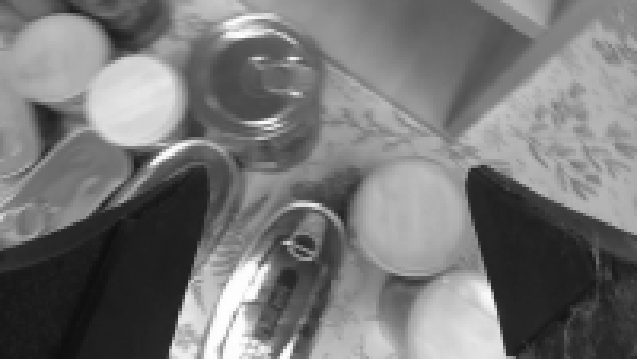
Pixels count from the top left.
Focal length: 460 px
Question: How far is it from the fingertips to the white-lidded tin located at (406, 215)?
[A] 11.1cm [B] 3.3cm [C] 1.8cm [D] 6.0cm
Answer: [A]

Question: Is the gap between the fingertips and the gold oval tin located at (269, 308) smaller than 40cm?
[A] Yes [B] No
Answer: [A]

